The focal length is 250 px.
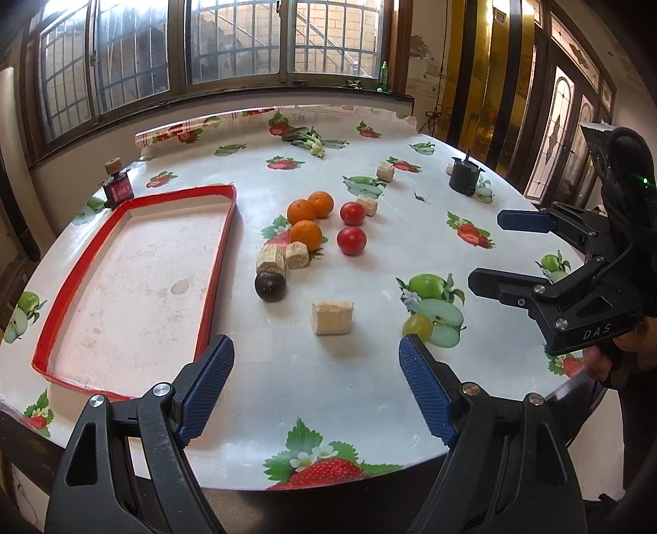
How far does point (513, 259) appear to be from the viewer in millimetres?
290

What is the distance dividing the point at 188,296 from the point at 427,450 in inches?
9.66

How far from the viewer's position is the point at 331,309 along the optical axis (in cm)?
18.9

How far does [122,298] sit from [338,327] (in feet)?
0.75

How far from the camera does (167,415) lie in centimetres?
6.0

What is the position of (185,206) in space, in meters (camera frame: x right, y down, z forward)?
(-0.197, -0.096, 0.341)

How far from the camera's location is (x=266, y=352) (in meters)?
0.19

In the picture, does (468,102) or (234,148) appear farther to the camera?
(468,102)

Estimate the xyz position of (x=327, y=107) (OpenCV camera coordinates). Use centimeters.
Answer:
(3.5, -47.7, 63.3)

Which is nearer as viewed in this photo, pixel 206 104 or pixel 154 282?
pixel 154 282

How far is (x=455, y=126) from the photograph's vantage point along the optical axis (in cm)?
120.5

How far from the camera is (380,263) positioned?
27.1 centimetres

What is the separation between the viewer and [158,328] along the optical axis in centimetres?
19.6

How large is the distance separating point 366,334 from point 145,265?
25.7 centimetres

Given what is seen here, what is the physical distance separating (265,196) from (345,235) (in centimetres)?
16.7

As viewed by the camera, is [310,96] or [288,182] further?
[310,96]

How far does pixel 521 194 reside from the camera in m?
0.36
